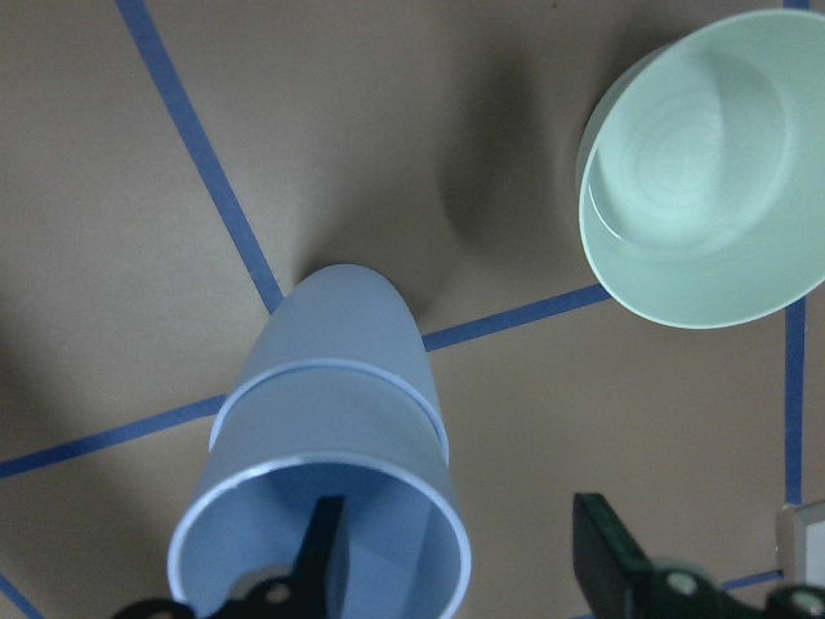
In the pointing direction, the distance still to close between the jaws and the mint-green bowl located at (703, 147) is 4.3 inches.
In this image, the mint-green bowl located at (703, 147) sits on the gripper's right.
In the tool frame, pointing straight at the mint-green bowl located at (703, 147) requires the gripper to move up.
